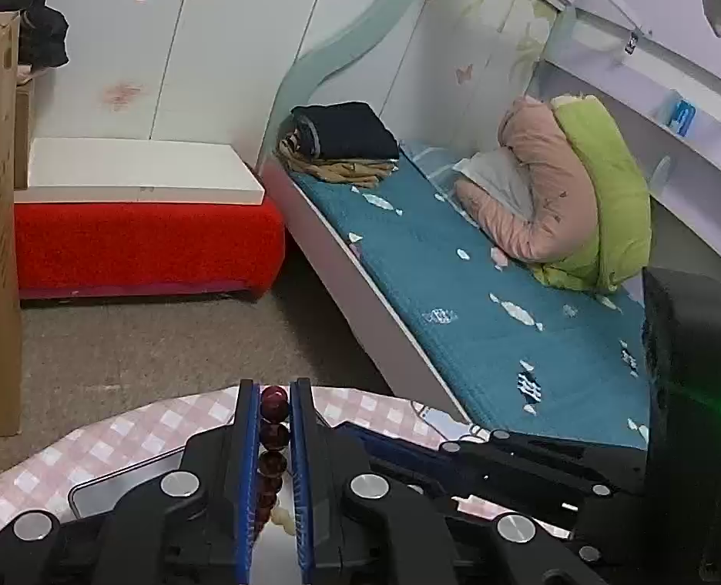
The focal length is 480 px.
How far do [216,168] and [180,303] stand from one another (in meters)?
0.427

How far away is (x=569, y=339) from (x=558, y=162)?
0.550 meters

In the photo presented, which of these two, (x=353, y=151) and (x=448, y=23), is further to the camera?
(x=448, y=23)

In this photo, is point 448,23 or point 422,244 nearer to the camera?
point 422,244

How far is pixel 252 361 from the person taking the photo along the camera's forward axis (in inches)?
52.01

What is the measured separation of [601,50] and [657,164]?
0.570m

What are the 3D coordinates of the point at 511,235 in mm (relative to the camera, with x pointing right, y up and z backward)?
(487, 176, -1463)

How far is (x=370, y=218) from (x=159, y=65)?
29.90 inches

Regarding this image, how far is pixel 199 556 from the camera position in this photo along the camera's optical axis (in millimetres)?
63

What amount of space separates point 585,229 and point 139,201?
1288mm

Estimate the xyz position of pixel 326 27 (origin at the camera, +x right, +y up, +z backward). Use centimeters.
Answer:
(-8.2, 84.3, -135.3)

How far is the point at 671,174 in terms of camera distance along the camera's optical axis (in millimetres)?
1492

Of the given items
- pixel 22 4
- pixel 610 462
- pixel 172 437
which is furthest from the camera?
pixel 22 4

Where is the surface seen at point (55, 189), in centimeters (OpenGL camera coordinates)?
(-72.0, 24.6, -95.1)

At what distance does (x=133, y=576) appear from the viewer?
5.2cm

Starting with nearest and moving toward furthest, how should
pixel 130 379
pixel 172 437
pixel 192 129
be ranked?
pixel 172 437 → pixel 130 379 → pixel 192 129

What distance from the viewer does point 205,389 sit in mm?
1183

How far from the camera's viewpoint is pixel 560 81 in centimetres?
182.6

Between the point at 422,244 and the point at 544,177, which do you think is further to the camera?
the point at 544,177

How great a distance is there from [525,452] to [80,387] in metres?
1.141

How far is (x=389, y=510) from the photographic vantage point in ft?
0.235

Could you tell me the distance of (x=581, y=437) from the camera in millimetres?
924

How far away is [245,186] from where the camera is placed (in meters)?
1.265
